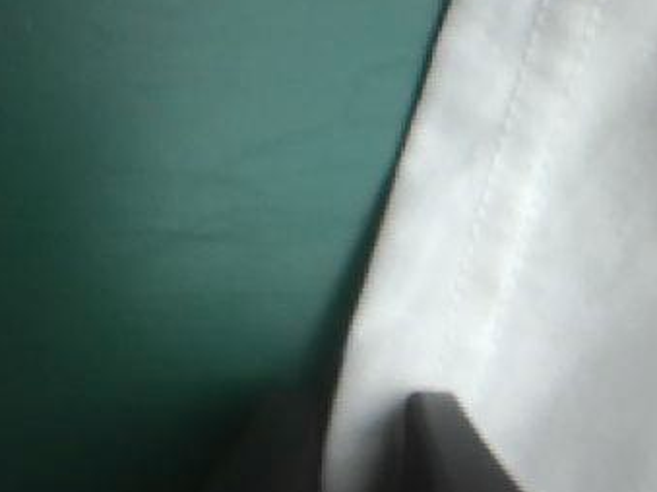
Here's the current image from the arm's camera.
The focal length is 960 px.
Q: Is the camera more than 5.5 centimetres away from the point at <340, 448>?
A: Yes.
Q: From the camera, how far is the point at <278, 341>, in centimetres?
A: 12.5 centimetres.
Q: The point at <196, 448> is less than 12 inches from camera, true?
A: Yes.
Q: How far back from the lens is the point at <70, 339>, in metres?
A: 0.117 metres.
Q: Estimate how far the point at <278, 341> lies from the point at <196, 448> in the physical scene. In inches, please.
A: 0.7 inches.
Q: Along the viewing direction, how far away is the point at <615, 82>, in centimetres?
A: 12.0 centimetres.
